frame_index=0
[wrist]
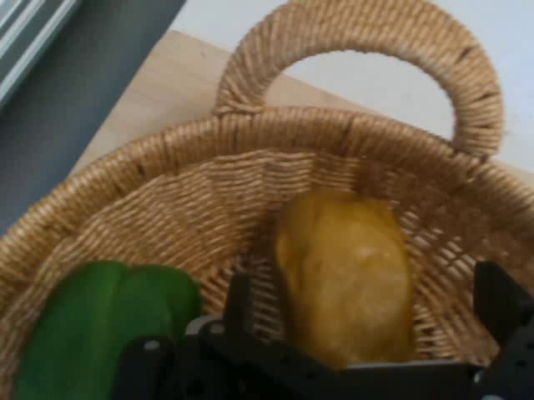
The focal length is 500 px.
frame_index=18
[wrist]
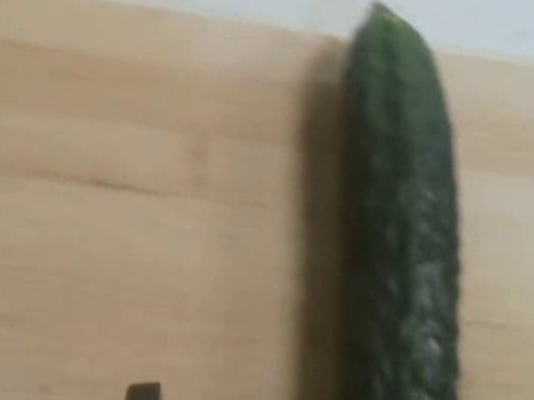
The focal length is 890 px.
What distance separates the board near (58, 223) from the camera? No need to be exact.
28cm.
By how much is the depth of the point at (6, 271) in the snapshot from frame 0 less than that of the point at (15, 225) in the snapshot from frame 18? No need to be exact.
8cm.
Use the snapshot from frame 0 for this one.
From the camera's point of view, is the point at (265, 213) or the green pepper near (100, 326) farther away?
The point at (265, 213).
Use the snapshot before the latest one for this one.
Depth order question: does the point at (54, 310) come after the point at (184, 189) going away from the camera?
No.
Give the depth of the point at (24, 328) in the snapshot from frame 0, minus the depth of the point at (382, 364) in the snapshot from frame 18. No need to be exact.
-5cm.
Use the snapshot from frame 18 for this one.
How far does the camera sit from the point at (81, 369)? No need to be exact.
26cm.
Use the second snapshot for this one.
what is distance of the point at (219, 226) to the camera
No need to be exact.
29cm.
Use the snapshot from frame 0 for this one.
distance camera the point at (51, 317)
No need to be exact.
19cm.
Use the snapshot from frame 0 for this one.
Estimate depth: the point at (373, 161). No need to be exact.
23cm.
